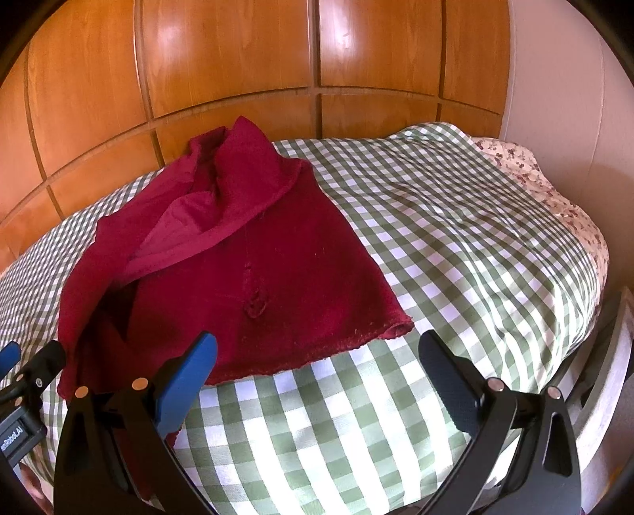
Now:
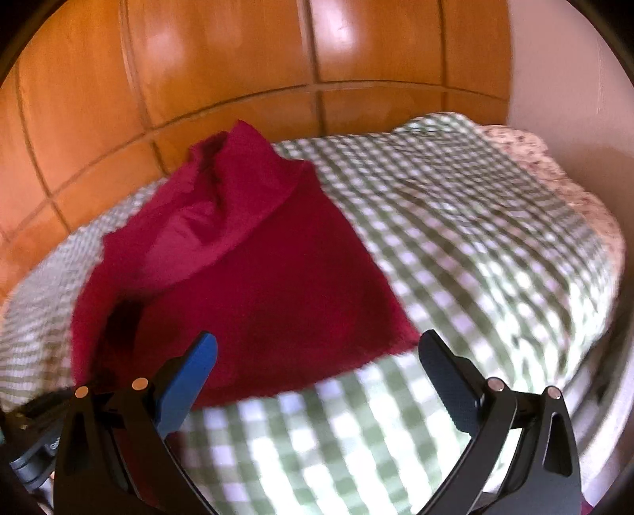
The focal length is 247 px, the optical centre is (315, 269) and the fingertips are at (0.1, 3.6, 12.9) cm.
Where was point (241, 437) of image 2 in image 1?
[235, 417]
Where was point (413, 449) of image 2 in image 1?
[405, 431]
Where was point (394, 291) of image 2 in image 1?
[386, 281]
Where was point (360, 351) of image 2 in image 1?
[354, 334]
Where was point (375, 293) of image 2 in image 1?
[368, 281]
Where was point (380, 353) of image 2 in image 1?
[373, 336]
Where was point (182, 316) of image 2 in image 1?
[177, 298]
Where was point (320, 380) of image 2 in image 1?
[315, 360]
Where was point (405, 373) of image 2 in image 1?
[397, 357]
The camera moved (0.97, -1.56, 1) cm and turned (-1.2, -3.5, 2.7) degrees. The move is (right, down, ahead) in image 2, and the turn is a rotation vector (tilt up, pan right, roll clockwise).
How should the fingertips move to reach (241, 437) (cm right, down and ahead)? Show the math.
Same point in image 1: (235, 417)
Lens distortion: too large to triangulate
Estimated depth ≈ 13.8 cm
Right of the camera ≈ -5.2 cm
Down from the camera ≈ 11.8 cm
Offset = (right, down, depth) - fingertips = (-5.2, 11.8, 13.8) - (0.1, 3.6, 12.9) = (-5.3, 8.2, 0.9) cm
Between the fingers? no
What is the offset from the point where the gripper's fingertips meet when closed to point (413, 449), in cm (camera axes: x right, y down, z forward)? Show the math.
Same point in image 1: (405, 431)
Lens distortion: too large to triangulate
Estimated depth ≈ 12.3 cm
Right of the camera ≈ 6.6 cm
Down from the camera ≈ 12.1 cm
Offset = (right, down, depth) - fingertips = (6.6, 12.1, 12.3) - (0.1, 3.6, 12.9) = (6.5, 8.5, -0.6) cm
Between the fingers? no
